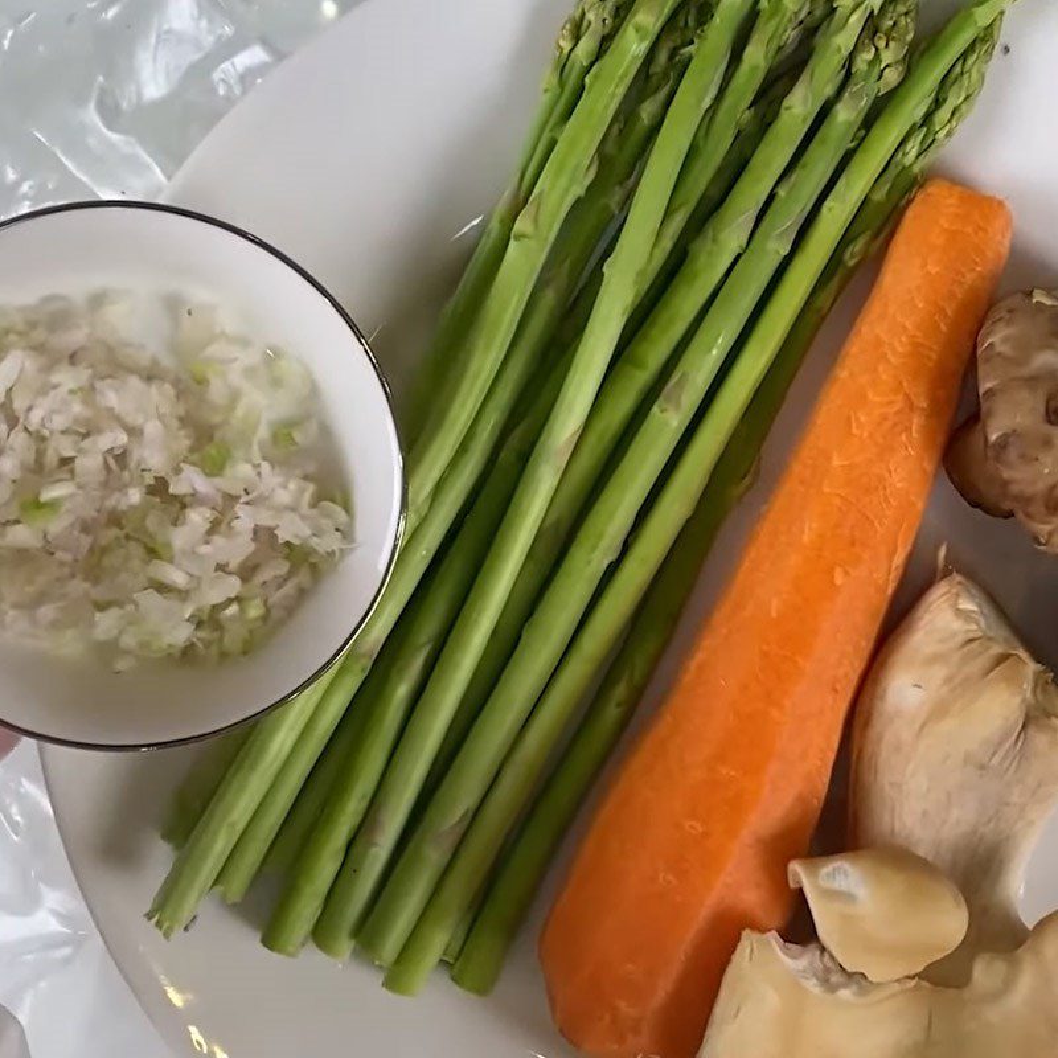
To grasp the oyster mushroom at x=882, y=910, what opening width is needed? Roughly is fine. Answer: 25 mm.
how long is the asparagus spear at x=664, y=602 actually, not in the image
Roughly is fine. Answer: 217 mm.
